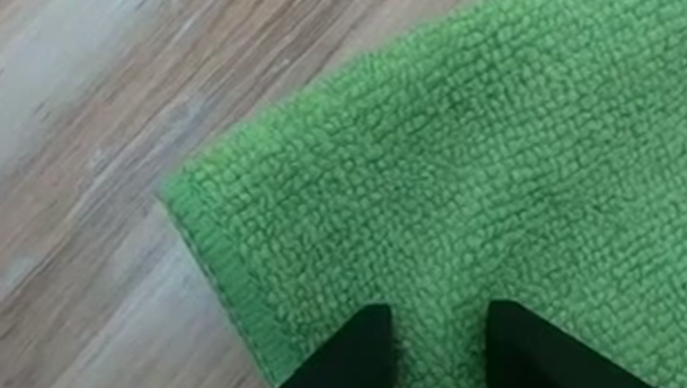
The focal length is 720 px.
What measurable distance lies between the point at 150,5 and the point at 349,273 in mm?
58

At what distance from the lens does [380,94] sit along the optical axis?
4.30 inches

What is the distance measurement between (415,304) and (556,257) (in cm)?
2.3

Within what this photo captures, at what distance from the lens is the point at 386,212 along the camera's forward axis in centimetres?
10.8

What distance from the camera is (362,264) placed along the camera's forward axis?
10.7cm

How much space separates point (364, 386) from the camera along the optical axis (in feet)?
0.246

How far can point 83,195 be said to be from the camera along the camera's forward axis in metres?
0.115

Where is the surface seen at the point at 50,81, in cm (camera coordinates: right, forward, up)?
(-4.8, 12.0, 1.8)

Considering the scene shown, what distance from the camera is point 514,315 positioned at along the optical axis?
0.323 feet

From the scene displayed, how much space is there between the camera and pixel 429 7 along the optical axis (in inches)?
4.94

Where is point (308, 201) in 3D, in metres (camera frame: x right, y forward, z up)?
(-0.005, 0.106, -0.001)

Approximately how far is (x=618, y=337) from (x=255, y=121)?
65mm

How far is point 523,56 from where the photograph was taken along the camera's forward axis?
0.113 metres

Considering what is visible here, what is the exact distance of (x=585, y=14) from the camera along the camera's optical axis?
0.115m

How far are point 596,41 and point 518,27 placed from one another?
0.043 ft

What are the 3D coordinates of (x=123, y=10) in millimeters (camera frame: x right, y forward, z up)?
(-37, 124, 31)

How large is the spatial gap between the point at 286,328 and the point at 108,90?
0.050m

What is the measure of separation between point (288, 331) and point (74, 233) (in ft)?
0.125
